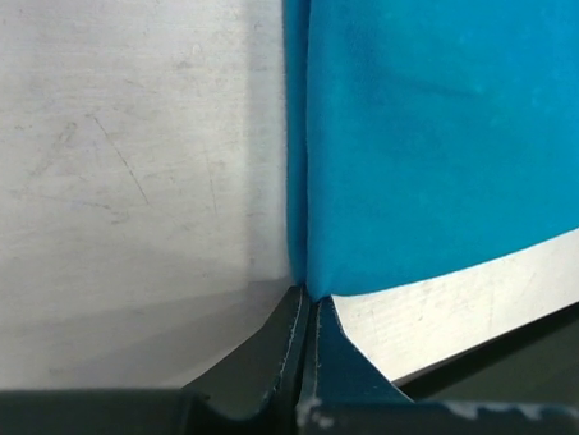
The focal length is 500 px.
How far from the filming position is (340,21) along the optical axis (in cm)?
11.7

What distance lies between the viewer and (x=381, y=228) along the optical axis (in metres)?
0.150

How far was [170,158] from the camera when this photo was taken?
0.375ft

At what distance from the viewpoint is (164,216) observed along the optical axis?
119 mm

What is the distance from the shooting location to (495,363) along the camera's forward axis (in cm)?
23.7

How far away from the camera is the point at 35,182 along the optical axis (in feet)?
0.335

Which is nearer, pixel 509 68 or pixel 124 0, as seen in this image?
pixel 124 0

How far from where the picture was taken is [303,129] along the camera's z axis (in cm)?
12.7

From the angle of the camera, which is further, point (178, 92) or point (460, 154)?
point (460, 154)

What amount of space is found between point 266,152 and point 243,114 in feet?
0.038

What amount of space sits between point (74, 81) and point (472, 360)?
0.204 m

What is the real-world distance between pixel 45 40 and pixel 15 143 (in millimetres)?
20

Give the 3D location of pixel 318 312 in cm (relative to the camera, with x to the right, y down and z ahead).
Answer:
(0.7, 2.3, 12.0)

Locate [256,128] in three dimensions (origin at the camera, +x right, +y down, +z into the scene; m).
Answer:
(-0.008, -0.021, 0.122)

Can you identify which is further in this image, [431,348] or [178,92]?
[431,348]

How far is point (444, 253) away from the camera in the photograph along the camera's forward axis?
0.562 feet

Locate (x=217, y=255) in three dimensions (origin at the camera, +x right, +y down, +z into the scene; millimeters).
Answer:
(-18, 10, 130)

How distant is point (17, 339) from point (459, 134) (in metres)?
0.128

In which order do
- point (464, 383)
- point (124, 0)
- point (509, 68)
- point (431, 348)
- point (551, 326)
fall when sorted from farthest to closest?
1. point (551, 326)
2. point (464, 383)
3. point (431, 348)
4. point (509, 68)
5. point (124, 0)

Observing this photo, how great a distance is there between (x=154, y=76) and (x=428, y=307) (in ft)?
0.433

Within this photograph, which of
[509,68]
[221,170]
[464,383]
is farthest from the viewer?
[464,383]

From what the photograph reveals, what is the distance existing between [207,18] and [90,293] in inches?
2.58

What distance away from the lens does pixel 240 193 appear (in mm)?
127
